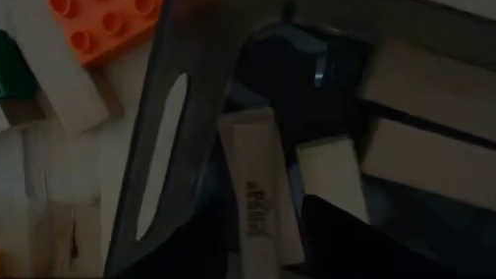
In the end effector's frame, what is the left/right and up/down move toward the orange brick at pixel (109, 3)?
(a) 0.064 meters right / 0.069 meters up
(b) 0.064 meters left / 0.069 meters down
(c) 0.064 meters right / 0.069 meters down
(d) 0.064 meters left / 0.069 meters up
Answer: (d)
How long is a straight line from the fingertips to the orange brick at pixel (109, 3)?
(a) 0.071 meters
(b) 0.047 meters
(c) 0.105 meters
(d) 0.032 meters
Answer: (c)
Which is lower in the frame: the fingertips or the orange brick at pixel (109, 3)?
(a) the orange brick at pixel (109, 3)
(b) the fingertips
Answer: (b)
